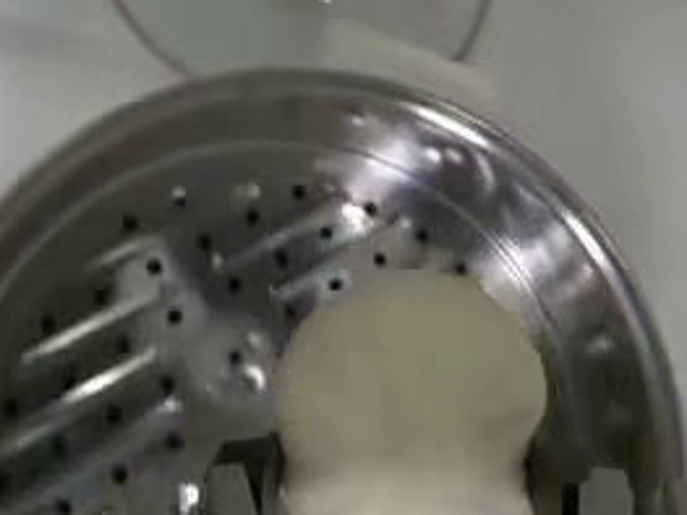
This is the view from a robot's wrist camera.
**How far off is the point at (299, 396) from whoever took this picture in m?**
0.228 metres.

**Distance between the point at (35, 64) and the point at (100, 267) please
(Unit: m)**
0.208 metres.

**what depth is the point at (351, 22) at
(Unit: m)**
0.568 metres.

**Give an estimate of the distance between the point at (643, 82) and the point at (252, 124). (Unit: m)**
0.376 metres.

